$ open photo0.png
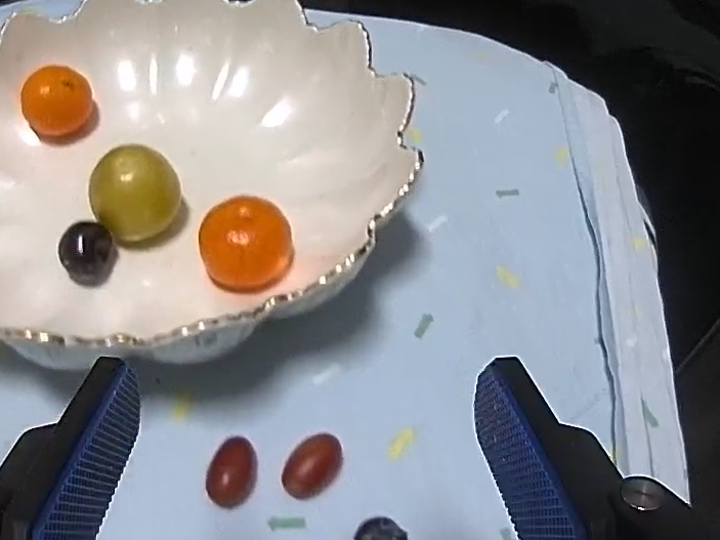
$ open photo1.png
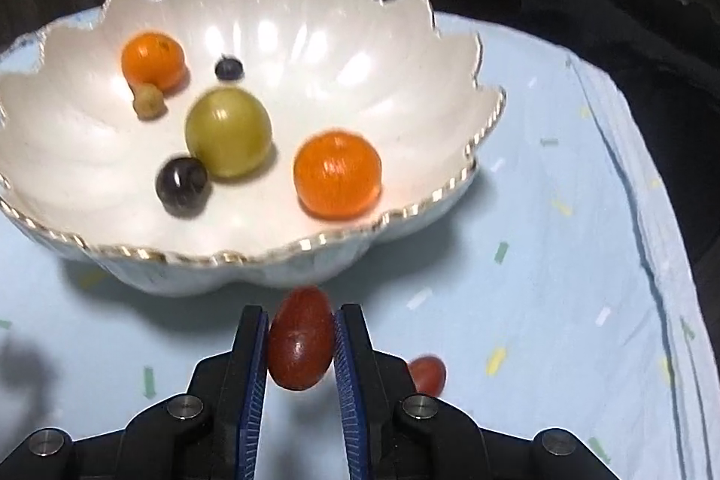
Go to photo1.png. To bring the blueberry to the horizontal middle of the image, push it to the right.
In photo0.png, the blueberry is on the left.
